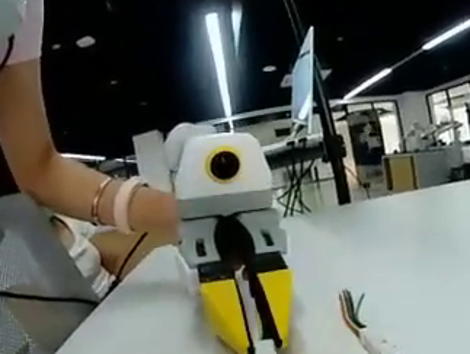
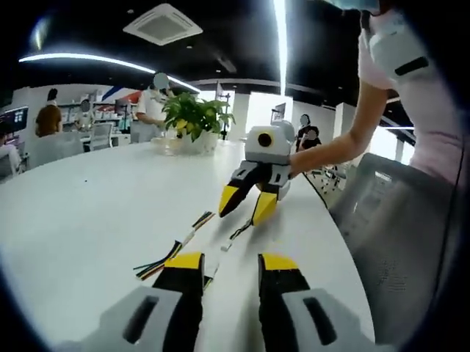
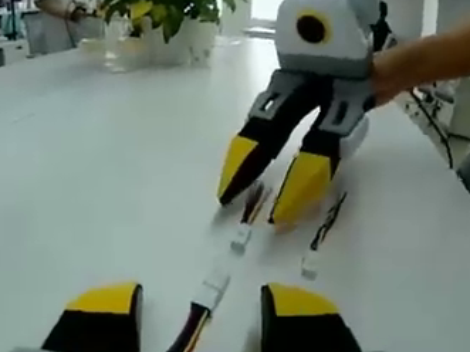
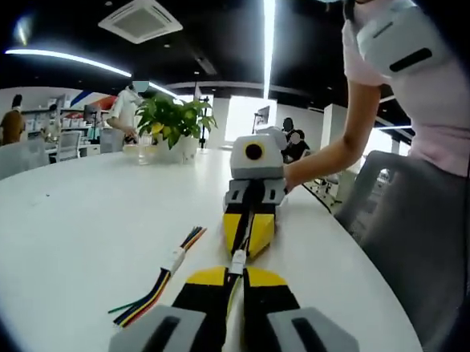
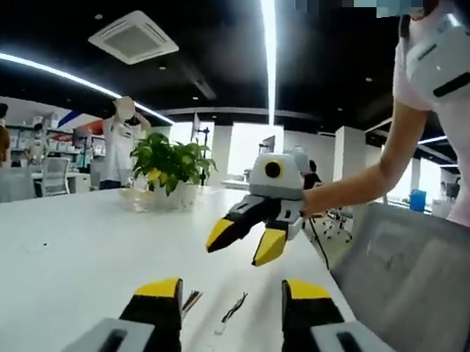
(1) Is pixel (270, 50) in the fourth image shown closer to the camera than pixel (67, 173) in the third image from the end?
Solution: Nope
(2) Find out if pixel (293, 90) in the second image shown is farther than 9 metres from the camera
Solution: Nope
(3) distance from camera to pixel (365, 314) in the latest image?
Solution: 0.17 metres
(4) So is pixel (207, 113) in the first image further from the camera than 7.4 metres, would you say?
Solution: Nope
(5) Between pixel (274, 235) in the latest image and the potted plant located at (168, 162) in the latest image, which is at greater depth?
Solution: The potted plant located at (168, 162) in the latest image
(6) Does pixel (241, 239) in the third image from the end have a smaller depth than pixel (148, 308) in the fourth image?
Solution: Nope
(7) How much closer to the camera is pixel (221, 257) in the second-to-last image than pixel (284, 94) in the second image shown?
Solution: 4.63 metres
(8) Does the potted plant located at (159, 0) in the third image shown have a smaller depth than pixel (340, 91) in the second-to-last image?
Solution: Yep
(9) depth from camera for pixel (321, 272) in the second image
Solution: 0.14 metres
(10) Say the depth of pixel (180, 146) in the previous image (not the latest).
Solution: 0.70 metres
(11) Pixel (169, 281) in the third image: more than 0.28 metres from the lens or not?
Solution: Nope
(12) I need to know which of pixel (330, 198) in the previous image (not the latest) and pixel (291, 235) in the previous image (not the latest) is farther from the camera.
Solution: Pixel (330, 198) in the previous image (not the latest)
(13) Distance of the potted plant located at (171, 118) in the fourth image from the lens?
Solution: 0.64 metres
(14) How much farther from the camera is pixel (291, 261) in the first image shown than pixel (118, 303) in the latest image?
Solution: 0.16 metres
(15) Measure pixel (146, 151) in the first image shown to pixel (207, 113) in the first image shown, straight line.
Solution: 1.37 metres
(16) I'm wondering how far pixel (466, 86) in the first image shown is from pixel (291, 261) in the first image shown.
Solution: 6.61 metres
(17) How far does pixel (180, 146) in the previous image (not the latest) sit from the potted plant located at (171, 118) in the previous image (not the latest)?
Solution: 0.13 metres
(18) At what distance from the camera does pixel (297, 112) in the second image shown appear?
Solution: 4.84 metres
